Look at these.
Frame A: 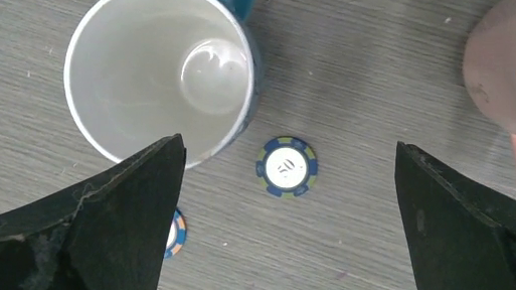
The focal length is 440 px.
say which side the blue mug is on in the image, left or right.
left
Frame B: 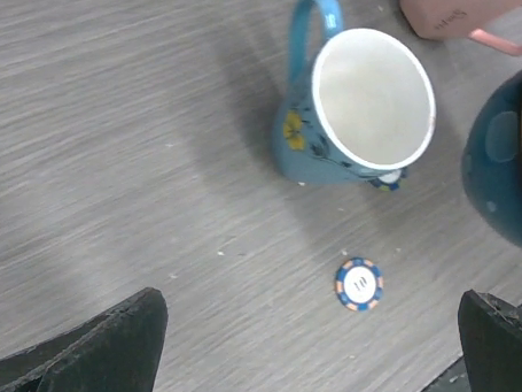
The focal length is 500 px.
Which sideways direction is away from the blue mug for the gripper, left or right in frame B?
left
